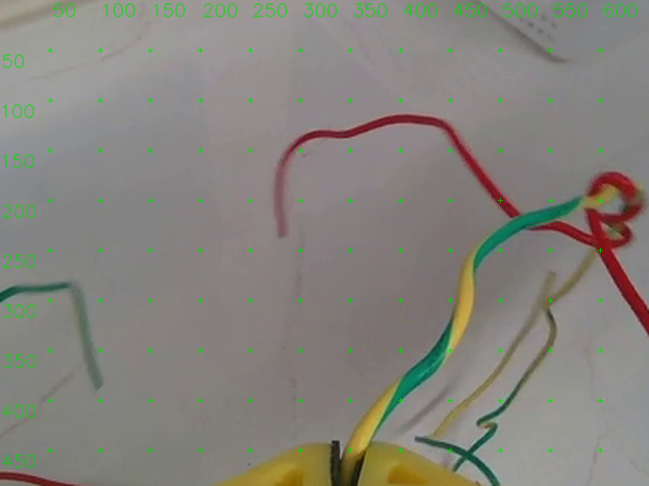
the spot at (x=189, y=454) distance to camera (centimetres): 30.2
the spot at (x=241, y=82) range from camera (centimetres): 46.2
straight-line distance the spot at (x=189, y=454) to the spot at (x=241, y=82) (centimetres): 26.9
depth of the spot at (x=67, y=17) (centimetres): 49.1
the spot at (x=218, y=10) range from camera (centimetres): 51.2
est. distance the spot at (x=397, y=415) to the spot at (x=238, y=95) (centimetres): 25.2
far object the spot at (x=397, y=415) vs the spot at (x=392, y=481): spot at (x=397, y=415)
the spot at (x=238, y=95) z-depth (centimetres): 45.3
